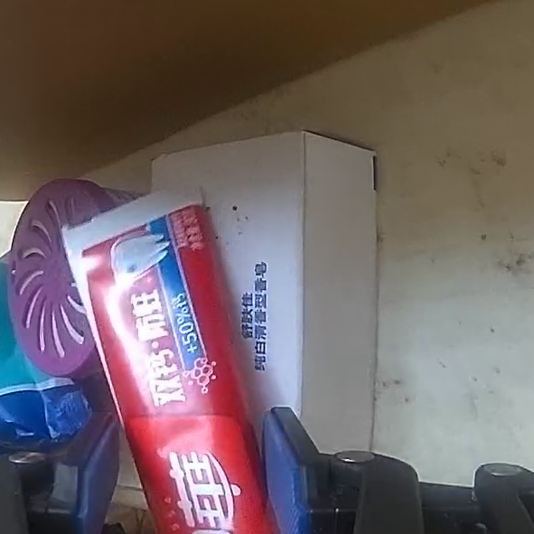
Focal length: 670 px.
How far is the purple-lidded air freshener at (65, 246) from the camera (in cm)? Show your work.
Real size ≈ 6.6 cm
Opposite edges: (42, 371), (78, 179)
Apparent size = √((78 - 42)² + (371 - 179)²) = 195 px
Depth = focal length × real size / apparent size = 670 × 6.6 / 195 = 22.7 cm
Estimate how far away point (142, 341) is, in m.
0.158
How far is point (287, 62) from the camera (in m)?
0.195
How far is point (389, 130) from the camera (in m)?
0.186
